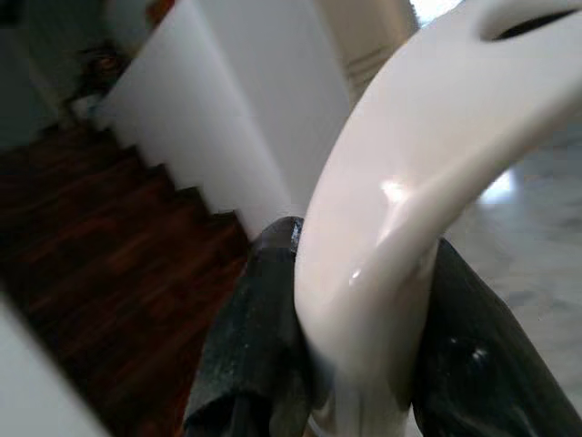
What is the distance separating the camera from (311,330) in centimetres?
6.1

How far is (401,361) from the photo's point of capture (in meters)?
0.062

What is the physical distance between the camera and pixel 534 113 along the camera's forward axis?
67 millimetres

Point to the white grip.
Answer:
[409, 192]

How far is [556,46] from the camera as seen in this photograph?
70 mm

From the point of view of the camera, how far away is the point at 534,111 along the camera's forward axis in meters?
0.067

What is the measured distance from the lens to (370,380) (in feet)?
0.203

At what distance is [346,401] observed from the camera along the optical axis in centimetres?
6.5

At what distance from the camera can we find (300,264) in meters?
0.063
